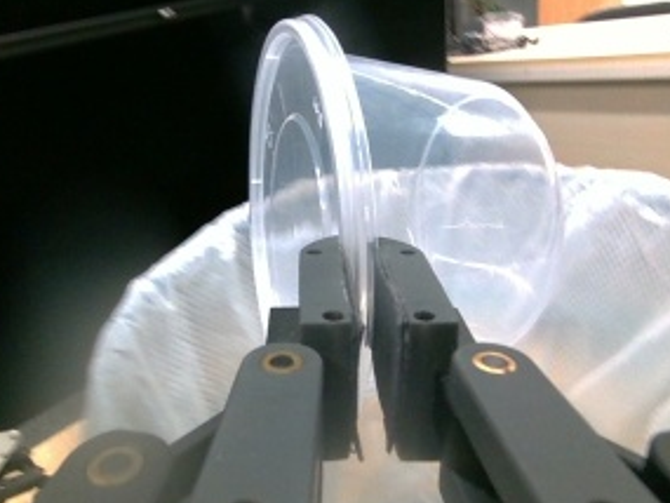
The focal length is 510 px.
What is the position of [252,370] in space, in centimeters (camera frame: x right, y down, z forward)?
(-1.1, 1.6, 7.1)

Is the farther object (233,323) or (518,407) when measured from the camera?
(233,323)

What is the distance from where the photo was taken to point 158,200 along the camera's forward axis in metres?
1.18

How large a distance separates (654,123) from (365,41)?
768mm

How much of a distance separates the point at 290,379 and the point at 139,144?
46.08 inches

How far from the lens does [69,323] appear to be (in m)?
1.06

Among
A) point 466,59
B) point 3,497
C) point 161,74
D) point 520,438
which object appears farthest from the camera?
point 466,59

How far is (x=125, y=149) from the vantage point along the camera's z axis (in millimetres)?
1103

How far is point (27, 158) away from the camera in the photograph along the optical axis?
96.0cm

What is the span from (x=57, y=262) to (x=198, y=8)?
67.2 cm

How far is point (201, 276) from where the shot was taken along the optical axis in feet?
0.80

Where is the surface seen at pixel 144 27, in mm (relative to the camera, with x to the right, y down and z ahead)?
(-422, -498, 1106)

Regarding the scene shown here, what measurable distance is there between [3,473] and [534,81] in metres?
1.54

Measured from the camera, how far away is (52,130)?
988mm

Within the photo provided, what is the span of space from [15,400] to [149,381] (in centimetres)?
100.9

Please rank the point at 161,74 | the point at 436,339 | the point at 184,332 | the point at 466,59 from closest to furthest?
the point at 436,339 < the point at 184,332 < the point at 161,74 < the point at 466,59

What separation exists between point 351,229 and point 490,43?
1.86 m

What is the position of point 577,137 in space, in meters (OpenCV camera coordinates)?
(0.684, -0.323, 1.472)

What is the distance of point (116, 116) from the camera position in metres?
1.08

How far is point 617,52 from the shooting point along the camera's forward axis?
133.9 cm

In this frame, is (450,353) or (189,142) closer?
(450,353)

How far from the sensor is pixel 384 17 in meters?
1.34

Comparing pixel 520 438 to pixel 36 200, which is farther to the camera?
pixel 36 200
